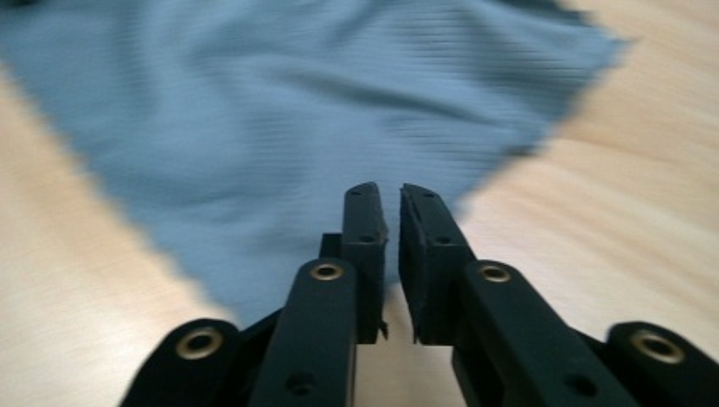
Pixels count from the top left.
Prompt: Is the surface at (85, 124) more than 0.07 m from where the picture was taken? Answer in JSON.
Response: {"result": true}

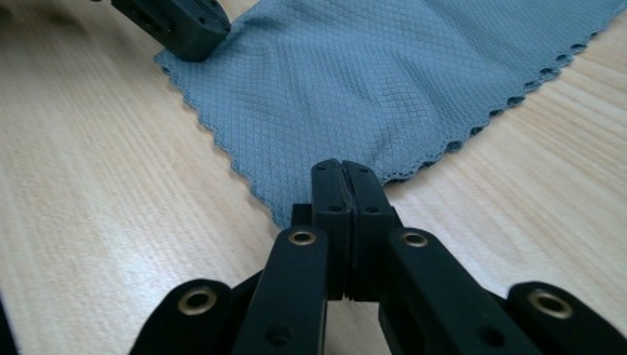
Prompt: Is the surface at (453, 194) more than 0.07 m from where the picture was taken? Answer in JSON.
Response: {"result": true}

